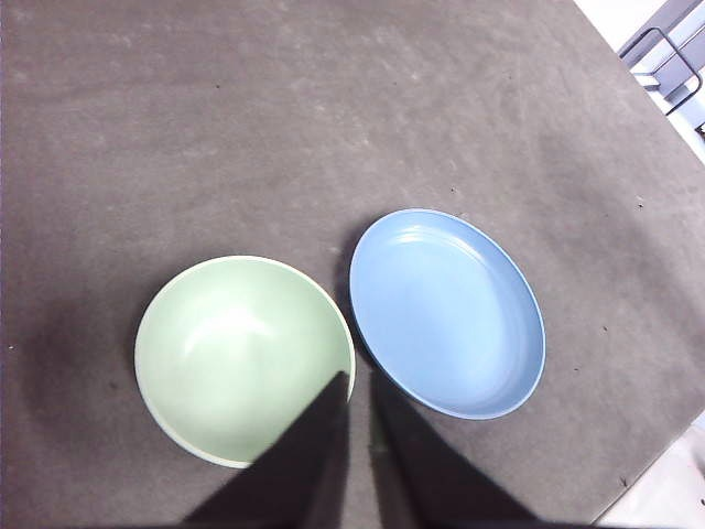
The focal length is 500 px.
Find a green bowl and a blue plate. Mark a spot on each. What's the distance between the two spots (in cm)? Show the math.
Green bowl: at (243, 338), depth ≈ 37.4 cm
Blue plate: at (446, 309), depth ≈ 46.3 cm
Gap across the image ≈ 16.7 cm
Depth gap = 46.3 - 37.4 = 8.9 cm
Total distance = √(gap across the image² + depth gap²) = √(16.7² + 8.9²) = 18.9 cm
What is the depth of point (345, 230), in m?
0.46
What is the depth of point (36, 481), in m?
0.28
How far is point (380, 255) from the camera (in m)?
0.46
